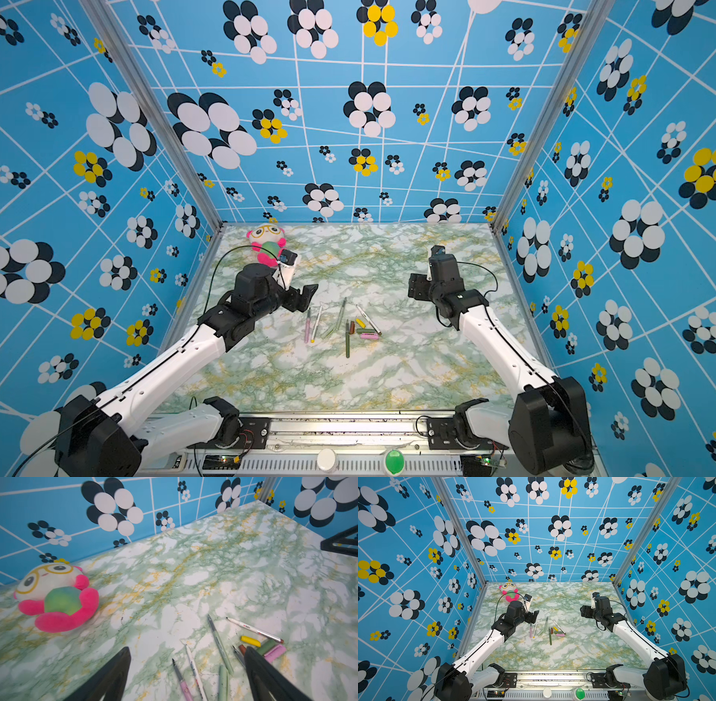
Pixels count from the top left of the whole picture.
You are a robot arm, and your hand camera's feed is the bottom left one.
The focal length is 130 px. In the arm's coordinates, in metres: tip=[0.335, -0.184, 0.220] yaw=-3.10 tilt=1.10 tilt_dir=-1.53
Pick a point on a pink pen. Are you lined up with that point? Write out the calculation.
Pink pen: pixel (183, 682)
Where the gripper would land if it went straight down: (184, 670)
Gap right in the image ≈ -0.004 m
Gap up in the image ≈ -0.019 m
Image right, in the arm's axes = (cos(yaw), sin(yaw)) = (cos(-3.10), sin(-3.10)) = (-0.999, -0.042)
Image up, in the arm's axes = (-sin(yaw), cos(yaw)) = (0.042, -0.999)
Move = gap right · image right + gap up · image up = -0.004 · (-0.999, -0.042) + (-0.019) · (0.042, -0.999) = (0.003, 0.019) m
Goal = tip + move = (0.335, -0.184) + (0.003, 0.019) = (0.338, -0.165) m
Length of the move = √(0.003² + 0.019²) = 0.019 m
Lined up (within 0.02 m)? 0.019 < 0.02, so yes
